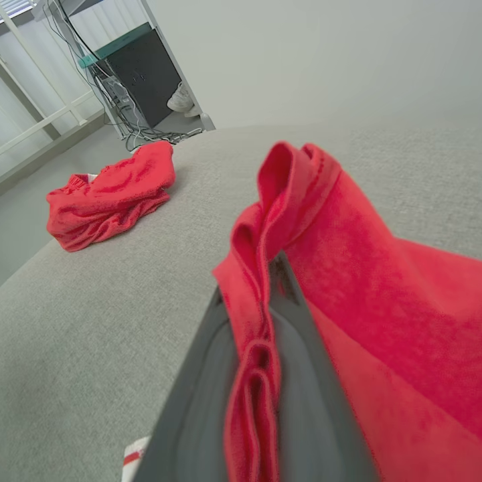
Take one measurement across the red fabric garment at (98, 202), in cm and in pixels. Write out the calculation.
Physical size ≈ 15.1 cm
Endpoints: (46, 225), (174, 171)
Apparent size = √((174 − 46)² + (225 − 171)²) = 139 px
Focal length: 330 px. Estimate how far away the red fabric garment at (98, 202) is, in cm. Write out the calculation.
Distance from the camera = focal length × physical size ÷ apparent size = 330 × 15.1 ÷ 139 = 35.8 cm
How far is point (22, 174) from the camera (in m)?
2.529
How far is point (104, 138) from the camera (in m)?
2.501
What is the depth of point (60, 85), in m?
2.576
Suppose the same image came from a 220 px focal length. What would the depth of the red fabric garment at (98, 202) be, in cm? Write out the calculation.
Distance from the camera = focal length × physical size ÷ apparent size = 220 × 15.1 ÷ 139 = 23.9 cm
